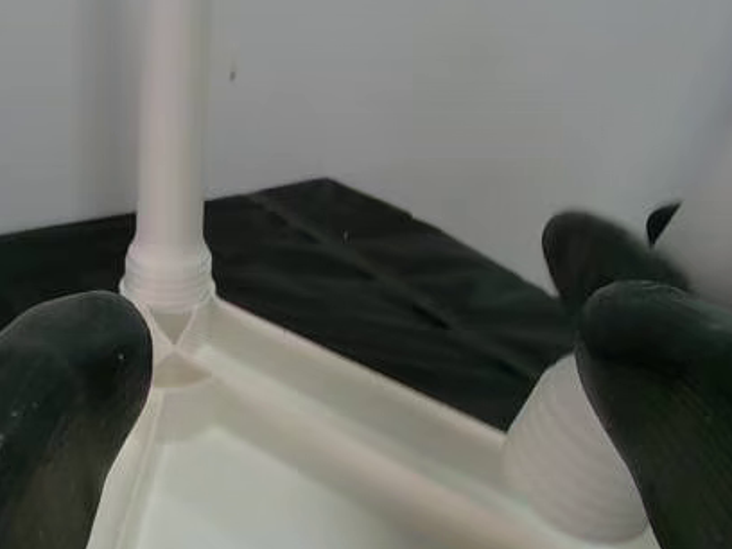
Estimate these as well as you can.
In terms of distance from the camera, does point x=15, y=478 exceed point x=320, y=230?
[A] No [B] Yes

[A]

Check: point x=244, y=56 nearer than 0.77 meters to camera?
[A] No [B] Yes

[B]

Which of point x=9, y=404 and point x=264, y=331 is the camera farther from?
[A] point x=264, y=331 [B] point x=9, y=404

[A]

quick check: point x=128, y=266 or point x=11, y=343 closer to cam?
[A] point x=11, y=343 [B] point x=128, y=266

[A]

